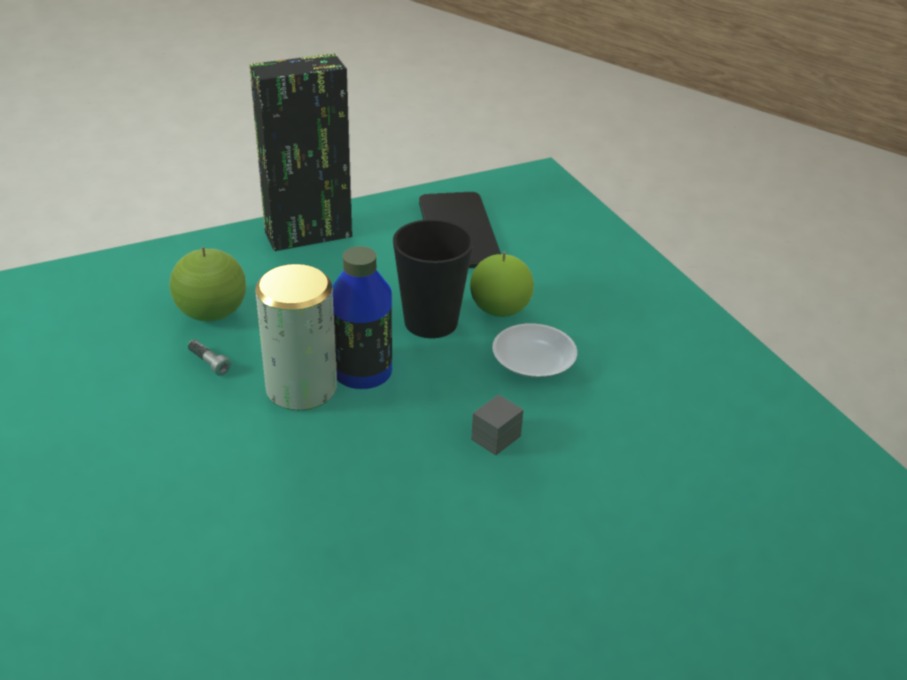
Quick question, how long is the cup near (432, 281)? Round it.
5 inches
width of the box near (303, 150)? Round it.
4 inches
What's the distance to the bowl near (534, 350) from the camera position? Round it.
40 inches
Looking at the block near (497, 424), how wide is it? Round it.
2 inches
